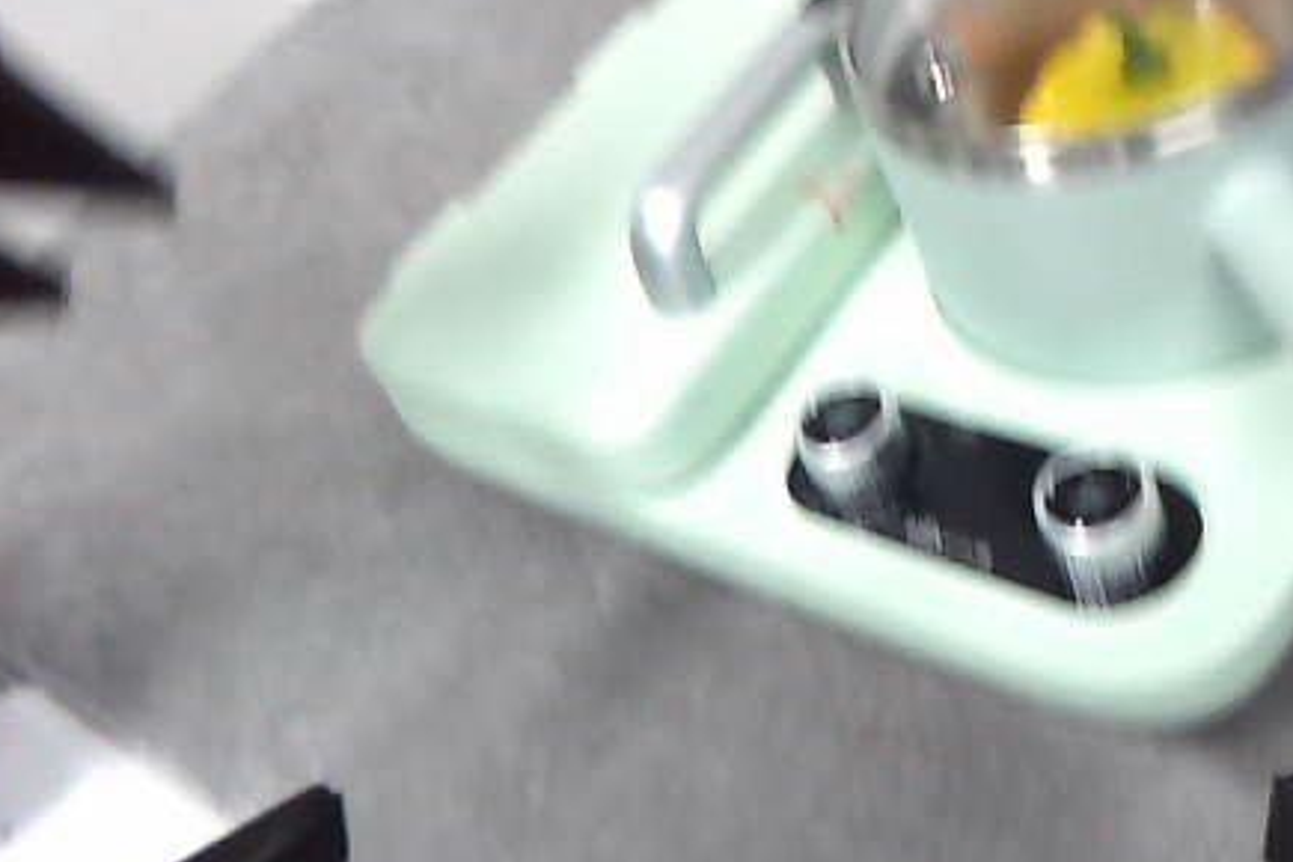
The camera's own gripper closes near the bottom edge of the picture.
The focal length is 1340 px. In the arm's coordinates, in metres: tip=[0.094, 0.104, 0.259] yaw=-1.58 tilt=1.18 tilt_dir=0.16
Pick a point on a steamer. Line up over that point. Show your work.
Steamer: pixel (1139, 212)
Where the gripper would land: below the picture
Offset right in the picture ≈ 0.046 m
Offset up in the picture ≈ 0.231 m
Picture right, in the arm's axes = (cos(yaw), sin(yaw)) = (cos(-1.58), sin(-1.58)) = (-0.009, -1.000)
Picture up, in the arm's axes = (-sin(yaw), cos(yaw)) = (1.000, -0.009)
Move = offset right × picture right + offset up × picture up = 0.046 × (-0.009, -1.000) + 0.231 × (1.000, -0.009) = (0.231, -0.048) m
Target = tip + move = (0.094, 0.104) + (0.231, -0.048) = (0.325, 0.056) m
Length of the move = √(0.231² + (-0.048)²) = 0.236 m
Already lined up (within 0.02 m)? 0.236 ≥ 0.02, so no
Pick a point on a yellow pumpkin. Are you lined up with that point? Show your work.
Yellow pumpkin: pixel (1139, 69)
Where the gripper would land: below the picture
Offset right in the picture ≈ 0.057 m
Offset up in the picture ≈ 0.297 m
Picture right, in the arm's axes = (cos(yaw), sin(yaw)) = (cos(-1.58), sin(-1.58)) = (-0.009, -1.000)
Picture up, in the arm's axes = (-sin(yaw), cos(yaw)) = (1.000, -0.009)
Move = offset right × picture right + offset up × picture up = 0.057 × (-0.009, -1.000) + 0.297 × (1.000, -0.009) = (0.296, -0.060) m
Target = tip + move = (0.094, 0.104) + (0.296, -0.060) = (0.390, 0.044) m
Length of the move = √(0.296² + (-0.060)²) = 0.302 m
Lined up (within 0.02 m)? 0.302 ≥ 0.02, so no
